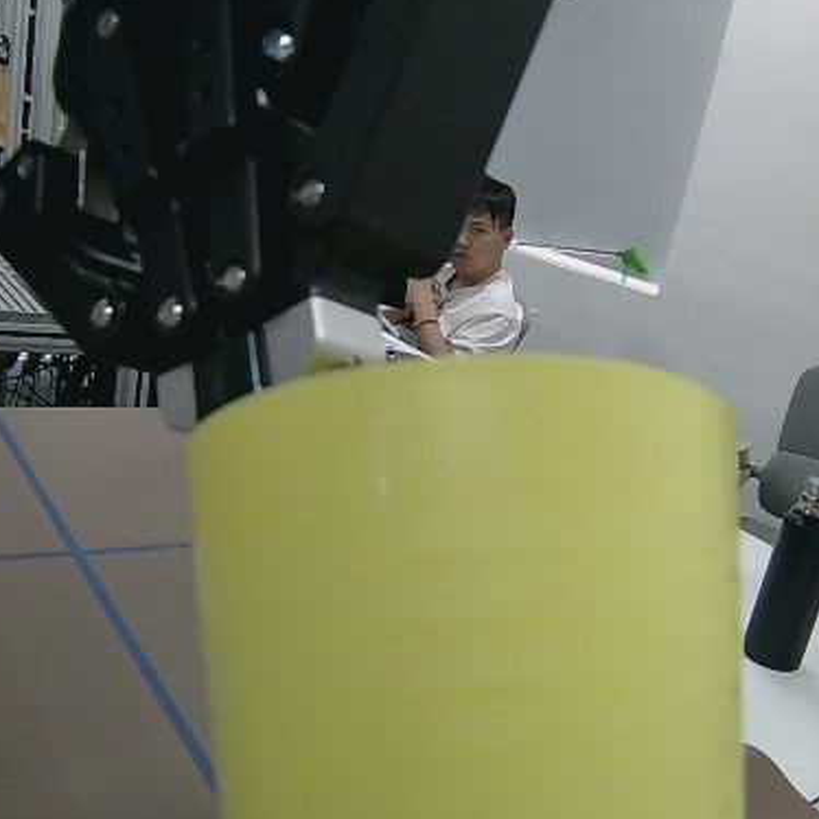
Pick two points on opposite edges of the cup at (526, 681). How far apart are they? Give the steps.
Real span: about 7.7 cm
Edges: (209, 691), (740, 675)
Apparent span = sqrt((740 - 209)^2 + (691 - 675)^2) = 531 px
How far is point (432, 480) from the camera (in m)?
0.13
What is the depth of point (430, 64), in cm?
17.7
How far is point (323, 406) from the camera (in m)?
0.13
